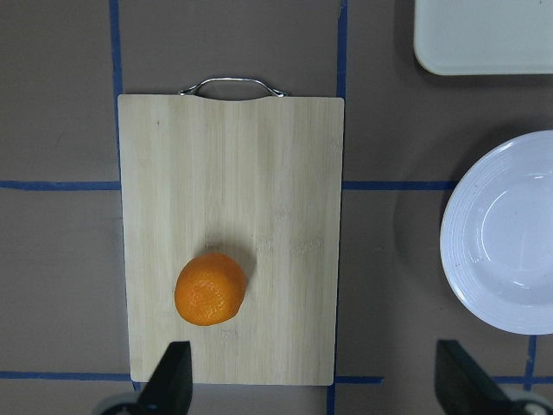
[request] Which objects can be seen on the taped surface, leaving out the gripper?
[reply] There is a cutting board with an orange on it, a white plate and part of a white tray.
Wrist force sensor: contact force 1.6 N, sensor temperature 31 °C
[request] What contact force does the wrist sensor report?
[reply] The wrist sensor reports a contact force of 1.6 N.
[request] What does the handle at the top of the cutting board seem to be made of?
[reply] Shiny metal
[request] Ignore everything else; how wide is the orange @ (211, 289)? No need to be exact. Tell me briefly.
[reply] Close to 3 inches.
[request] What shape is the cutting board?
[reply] Rectangular
